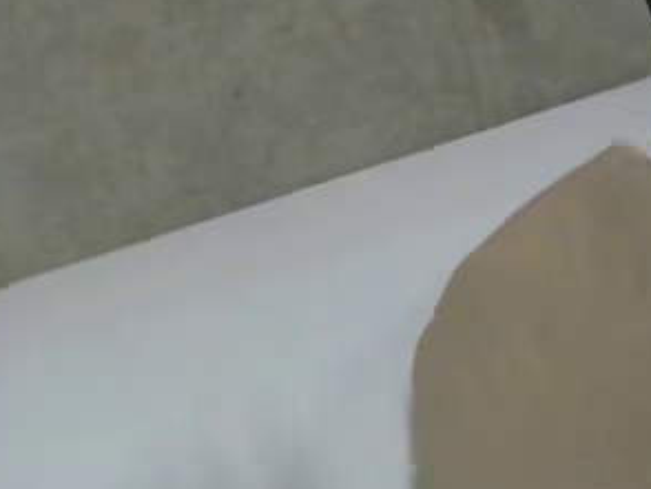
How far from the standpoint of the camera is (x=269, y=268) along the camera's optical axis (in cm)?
62.5

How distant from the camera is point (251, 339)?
535mm

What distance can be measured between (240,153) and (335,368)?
324mm

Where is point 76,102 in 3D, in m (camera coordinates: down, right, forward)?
(-0.119, -0.210, 0.717)

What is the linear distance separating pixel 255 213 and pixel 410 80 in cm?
17.9

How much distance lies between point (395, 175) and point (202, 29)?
205 mm

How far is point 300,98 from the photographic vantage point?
2.455 feet

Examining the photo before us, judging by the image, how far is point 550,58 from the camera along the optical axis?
0.773 m

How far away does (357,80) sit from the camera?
751mm

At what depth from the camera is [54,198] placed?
741 mm

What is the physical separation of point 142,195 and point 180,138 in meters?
0.061

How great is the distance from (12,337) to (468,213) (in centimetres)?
34.6

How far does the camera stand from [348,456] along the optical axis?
1.330 feet

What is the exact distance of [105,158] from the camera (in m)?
0.737

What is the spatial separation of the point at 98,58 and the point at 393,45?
9.90 inches

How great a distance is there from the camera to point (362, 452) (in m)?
0.406

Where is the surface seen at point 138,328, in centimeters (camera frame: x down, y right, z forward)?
(5.6, -12.7, 59.3)

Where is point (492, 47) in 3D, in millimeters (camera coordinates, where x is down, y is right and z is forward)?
(-175, 148, 760)
